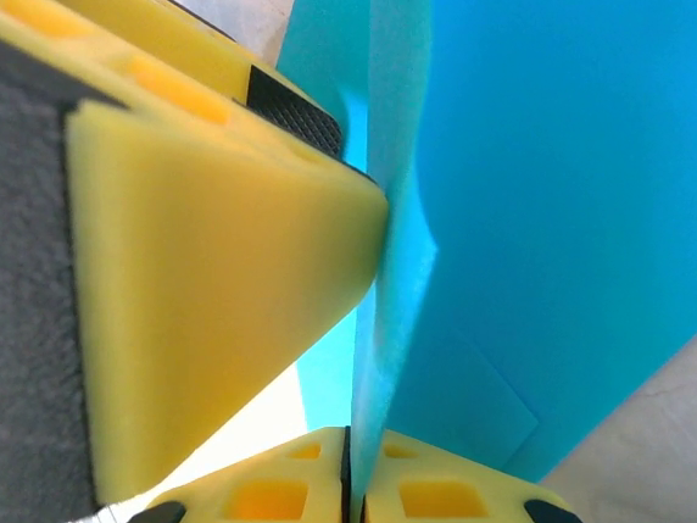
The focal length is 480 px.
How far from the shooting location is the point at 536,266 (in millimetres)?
75

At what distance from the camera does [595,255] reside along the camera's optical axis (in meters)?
0.069

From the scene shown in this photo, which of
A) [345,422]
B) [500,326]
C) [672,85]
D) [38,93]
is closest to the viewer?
[38,93]

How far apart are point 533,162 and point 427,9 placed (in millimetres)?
32

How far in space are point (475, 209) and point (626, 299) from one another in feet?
0.087

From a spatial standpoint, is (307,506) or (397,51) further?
(397,51)

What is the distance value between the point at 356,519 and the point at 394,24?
8.0 cm

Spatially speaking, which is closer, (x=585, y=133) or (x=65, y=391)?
(x=65, y=391)

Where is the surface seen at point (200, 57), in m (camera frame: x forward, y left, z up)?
(0.089, 0.028, 0.038)

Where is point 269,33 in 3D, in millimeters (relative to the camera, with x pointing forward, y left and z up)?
(110, 18, 52)

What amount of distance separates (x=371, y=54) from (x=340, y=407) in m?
0.077

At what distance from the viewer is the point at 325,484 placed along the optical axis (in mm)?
67

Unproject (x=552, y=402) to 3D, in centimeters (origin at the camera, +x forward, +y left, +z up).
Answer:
(7.6, -3.3, -2.3)

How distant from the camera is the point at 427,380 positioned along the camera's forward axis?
0.304ft

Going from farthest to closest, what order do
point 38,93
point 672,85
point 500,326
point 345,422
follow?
point 345,422 > point 500,326 > point 672,85 > point 38,93

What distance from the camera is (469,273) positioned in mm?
83

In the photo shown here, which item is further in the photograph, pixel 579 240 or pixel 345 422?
pixel 345 422

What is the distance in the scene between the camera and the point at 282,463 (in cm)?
7.3

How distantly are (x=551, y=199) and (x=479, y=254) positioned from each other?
0.049 ft

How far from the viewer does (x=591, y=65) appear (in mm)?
65

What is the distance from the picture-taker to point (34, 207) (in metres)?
0.030

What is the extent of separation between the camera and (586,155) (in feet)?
0.221

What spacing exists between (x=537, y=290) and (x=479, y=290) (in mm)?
10
